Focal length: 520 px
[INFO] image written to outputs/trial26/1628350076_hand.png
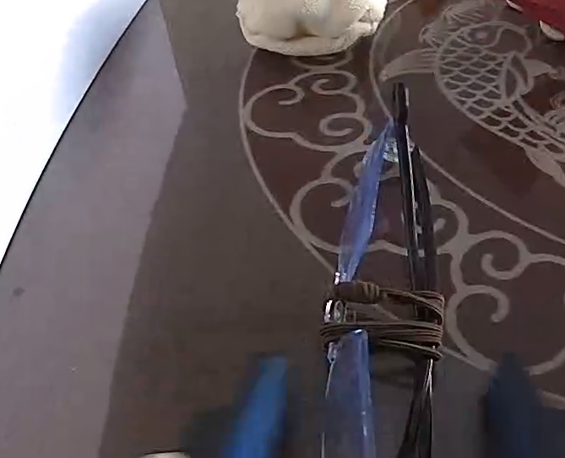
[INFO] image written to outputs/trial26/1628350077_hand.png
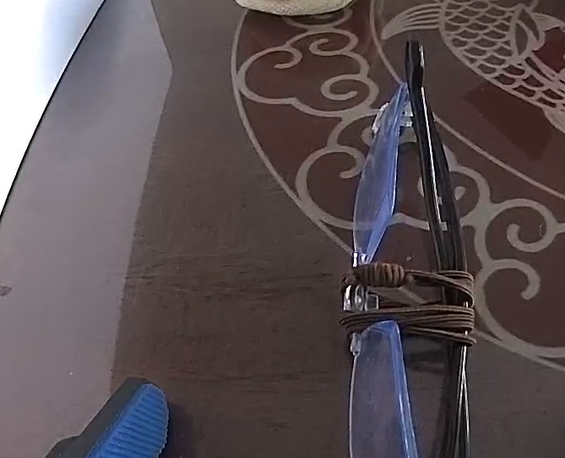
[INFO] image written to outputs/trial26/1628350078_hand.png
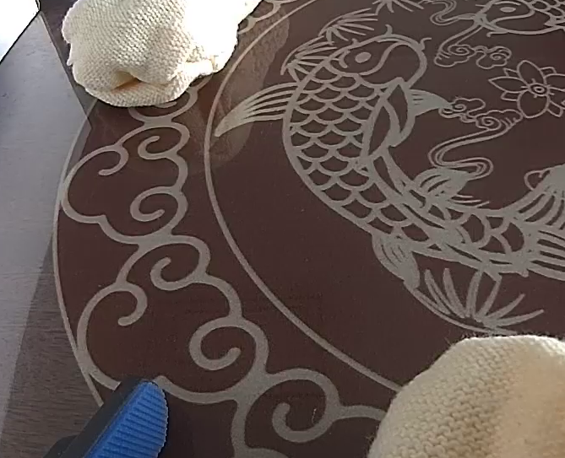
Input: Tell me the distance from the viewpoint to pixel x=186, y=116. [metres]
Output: Approx. 0.182 m
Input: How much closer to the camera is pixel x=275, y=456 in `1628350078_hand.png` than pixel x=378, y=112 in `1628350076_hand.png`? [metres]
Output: 0.093 m
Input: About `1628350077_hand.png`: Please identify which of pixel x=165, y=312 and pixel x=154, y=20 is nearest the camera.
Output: Pixel x=165, y=312
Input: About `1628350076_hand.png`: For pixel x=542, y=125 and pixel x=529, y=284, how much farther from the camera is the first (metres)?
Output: Approx. 0.044 m
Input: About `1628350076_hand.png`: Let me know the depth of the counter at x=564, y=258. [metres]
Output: Approx. 0.145 m
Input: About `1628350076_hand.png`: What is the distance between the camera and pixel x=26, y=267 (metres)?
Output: Approx. 0.177 m
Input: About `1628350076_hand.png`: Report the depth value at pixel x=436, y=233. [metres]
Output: Approx. 0.159 m
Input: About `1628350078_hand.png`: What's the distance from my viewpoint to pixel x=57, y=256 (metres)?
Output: Approx. 0.153 m
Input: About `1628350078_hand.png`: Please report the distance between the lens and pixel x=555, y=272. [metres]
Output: Approx. 0.123 m
